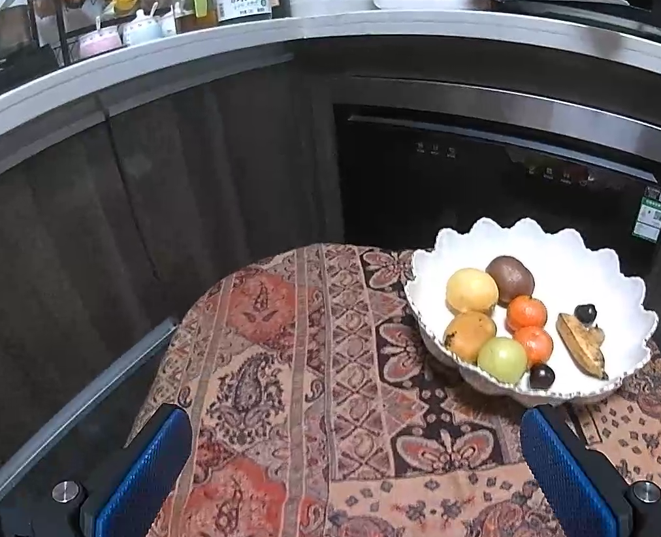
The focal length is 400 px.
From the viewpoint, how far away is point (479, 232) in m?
0.494

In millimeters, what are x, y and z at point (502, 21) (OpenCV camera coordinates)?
(221, -333, 426)

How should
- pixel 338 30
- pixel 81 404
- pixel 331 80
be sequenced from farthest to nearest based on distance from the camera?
pixel 331 80
pixel 338 30
pixel 81 404

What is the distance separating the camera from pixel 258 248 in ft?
2.342

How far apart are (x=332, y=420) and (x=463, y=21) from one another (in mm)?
526

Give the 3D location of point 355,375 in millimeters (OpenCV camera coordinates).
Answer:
(25, 110, 403)

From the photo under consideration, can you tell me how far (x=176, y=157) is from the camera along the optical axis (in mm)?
516

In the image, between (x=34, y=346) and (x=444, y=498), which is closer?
(x=444, y=498)

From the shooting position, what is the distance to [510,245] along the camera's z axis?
490mm

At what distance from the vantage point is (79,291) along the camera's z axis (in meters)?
0.439

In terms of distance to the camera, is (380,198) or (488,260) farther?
(380,198)

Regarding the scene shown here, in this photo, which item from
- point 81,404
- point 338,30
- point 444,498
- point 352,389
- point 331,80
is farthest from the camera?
point 331,80

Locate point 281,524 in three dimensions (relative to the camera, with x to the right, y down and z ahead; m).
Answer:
(-0.043, 0.205, 0.275)

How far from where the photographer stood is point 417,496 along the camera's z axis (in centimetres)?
28.5

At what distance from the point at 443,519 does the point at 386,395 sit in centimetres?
14.0

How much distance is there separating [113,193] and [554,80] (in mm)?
605

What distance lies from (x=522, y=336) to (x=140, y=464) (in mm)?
372

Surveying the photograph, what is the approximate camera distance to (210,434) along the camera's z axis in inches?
13.88

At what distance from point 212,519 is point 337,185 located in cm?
64.2

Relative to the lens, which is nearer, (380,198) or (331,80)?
(331,80)

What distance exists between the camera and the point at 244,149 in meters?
0.620

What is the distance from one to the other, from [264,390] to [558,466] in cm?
34.8

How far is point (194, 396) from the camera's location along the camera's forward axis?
0.392 metres
